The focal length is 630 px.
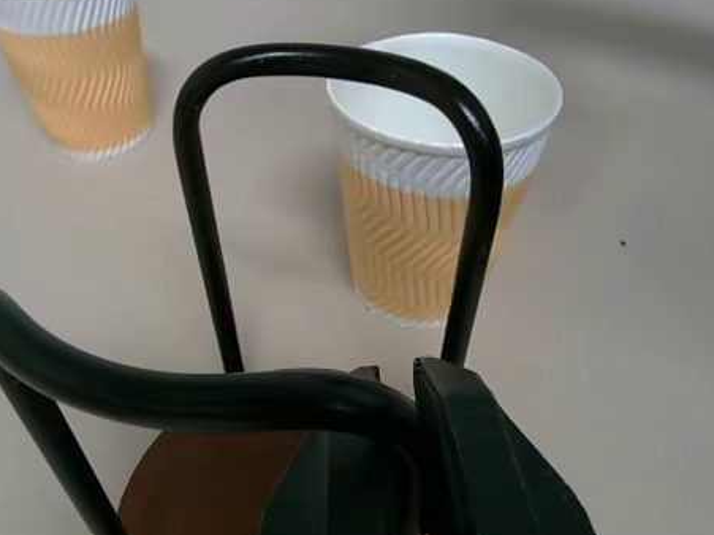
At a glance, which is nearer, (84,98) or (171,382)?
(171,382)

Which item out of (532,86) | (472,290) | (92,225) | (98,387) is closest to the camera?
(98,387)

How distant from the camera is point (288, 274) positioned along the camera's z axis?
25.7 cm

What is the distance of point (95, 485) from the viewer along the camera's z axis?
111 millimetres

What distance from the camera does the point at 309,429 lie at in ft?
0.232

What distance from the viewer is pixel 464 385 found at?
82mm

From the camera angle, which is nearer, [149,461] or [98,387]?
[98,387]

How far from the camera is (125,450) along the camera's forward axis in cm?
19.5

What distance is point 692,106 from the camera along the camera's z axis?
0.362 meters

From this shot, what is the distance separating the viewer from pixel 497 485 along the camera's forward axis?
0.066 meters

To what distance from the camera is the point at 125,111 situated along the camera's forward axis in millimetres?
300

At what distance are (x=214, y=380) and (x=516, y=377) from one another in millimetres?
178

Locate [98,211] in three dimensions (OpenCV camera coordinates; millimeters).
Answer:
(-117, -25, 279)

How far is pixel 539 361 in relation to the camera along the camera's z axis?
0.234m

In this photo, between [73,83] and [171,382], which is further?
[73,83]

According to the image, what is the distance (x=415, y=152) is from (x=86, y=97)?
180 millimetres

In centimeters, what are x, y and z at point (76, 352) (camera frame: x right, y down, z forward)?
(-3.3, 1.0, 7.2)

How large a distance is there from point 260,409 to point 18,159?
292 millimetres

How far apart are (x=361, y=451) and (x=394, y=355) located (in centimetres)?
16.1

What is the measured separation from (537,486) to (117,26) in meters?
0.270

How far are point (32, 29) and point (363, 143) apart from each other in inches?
6.40

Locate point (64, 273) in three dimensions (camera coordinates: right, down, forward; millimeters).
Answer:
(-120, 2, 251)

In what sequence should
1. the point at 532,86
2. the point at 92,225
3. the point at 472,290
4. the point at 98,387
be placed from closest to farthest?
the point at 98,387, the point at 472,290, the point at 532,86, the point at 92,225
